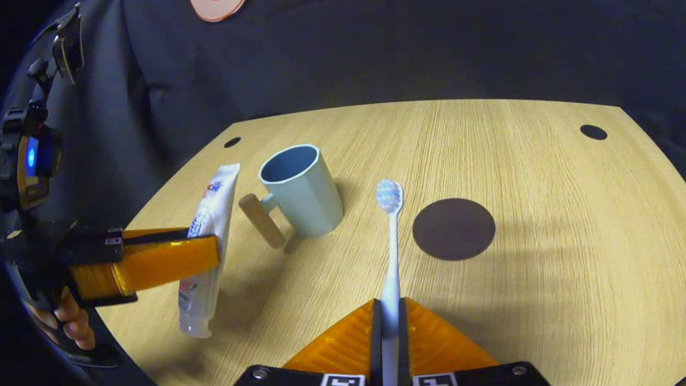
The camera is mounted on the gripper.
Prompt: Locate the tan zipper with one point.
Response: no tan zipper visible

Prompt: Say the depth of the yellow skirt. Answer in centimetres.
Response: no yellow skirt in this image

Prompt: Estimate the distance between the camera and the cup. Answer in centimetres.
Response: 28.3

